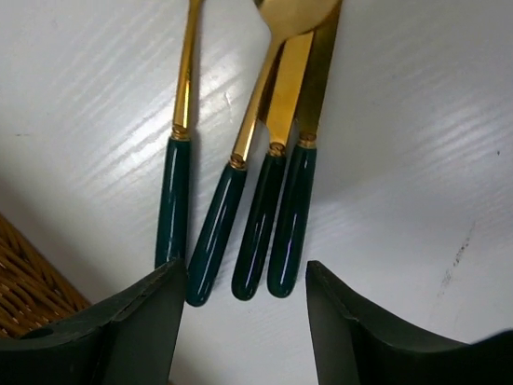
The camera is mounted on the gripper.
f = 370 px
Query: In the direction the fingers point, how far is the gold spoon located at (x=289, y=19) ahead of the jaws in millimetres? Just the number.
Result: 60
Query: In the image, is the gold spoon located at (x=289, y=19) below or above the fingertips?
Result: above
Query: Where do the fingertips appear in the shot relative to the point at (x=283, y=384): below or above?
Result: above
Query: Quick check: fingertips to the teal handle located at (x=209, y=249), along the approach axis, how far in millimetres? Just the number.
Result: 22
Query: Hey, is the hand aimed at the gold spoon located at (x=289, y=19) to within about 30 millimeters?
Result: no
